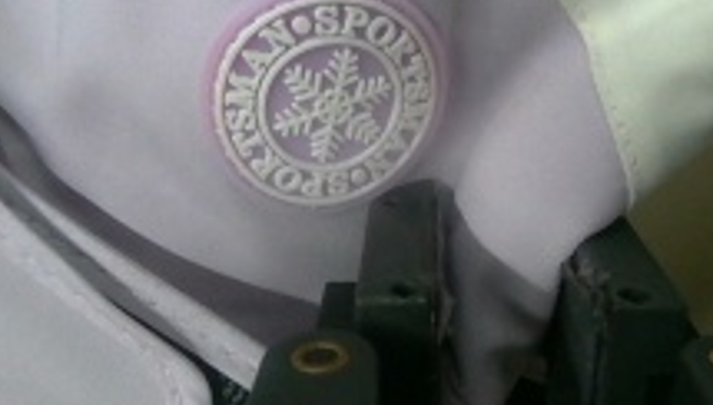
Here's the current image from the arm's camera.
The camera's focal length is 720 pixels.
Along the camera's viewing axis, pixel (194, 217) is 3.5 inches out.
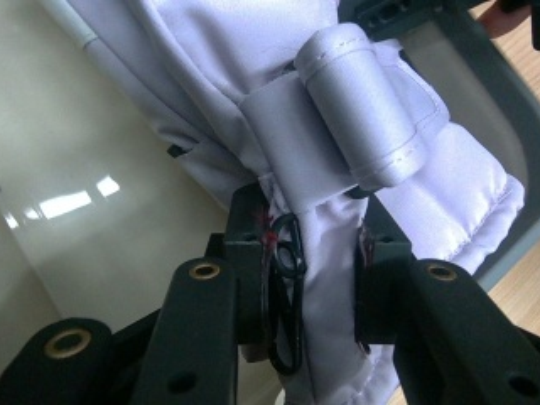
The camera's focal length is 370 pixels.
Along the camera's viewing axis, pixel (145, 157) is 6.9 inches out.
